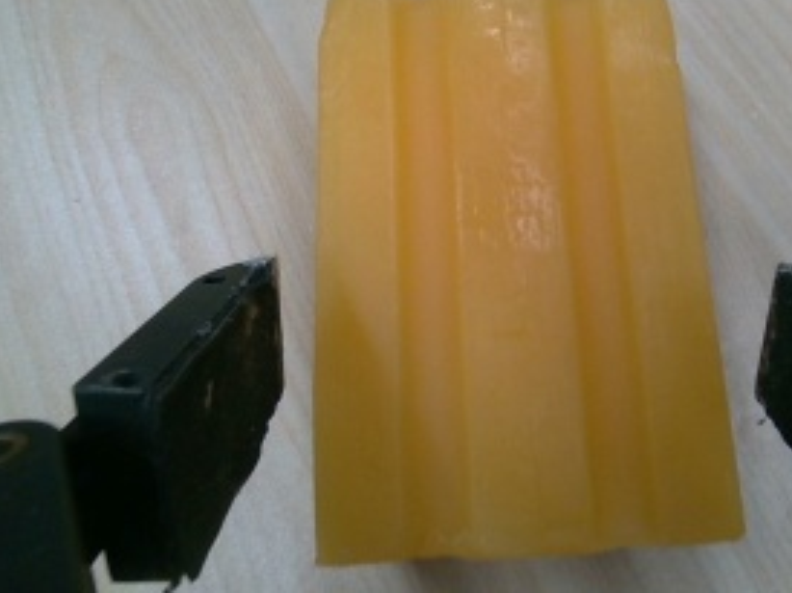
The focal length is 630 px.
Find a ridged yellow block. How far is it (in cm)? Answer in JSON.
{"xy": [524, 435], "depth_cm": 10.8}
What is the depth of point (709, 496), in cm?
10.7
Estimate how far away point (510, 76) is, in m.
0.12
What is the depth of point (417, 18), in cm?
12.6
